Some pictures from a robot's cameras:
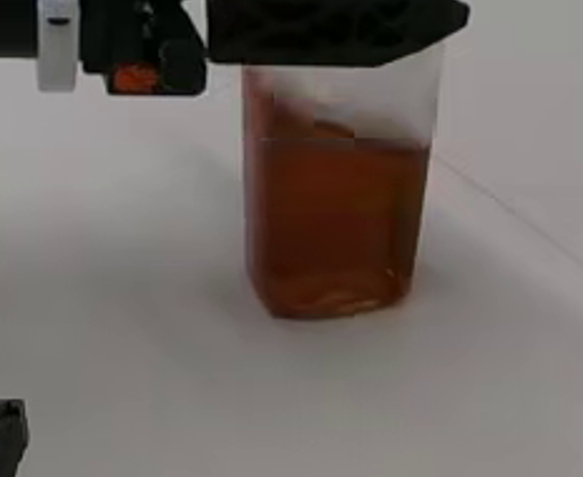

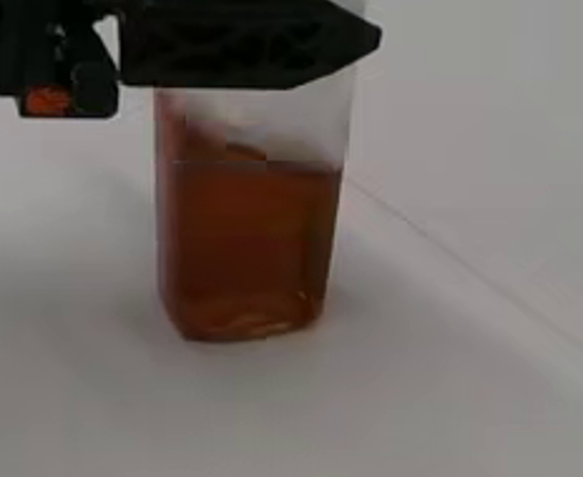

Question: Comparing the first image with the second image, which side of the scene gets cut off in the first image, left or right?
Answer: right

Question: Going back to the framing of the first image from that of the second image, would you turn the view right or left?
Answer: left

